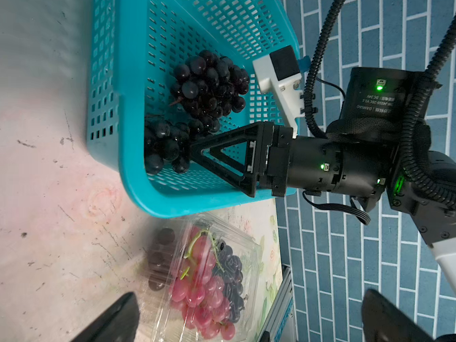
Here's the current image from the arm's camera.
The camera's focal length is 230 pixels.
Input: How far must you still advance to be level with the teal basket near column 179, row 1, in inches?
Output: Approx. 10.9 in
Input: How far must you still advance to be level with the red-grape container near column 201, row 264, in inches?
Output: Approx. 4.0 in
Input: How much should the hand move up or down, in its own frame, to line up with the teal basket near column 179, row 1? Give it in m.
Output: Up by 0.129 m
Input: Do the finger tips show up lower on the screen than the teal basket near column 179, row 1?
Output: Yes
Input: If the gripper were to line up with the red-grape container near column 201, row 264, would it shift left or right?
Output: Left
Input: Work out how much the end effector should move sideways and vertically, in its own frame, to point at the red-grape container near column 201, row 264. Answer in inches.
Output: Left by 2.0 in, then down by 4.1 in
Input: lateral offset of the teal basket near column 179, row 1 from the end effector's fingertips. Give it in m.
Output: Left by 0.089 m
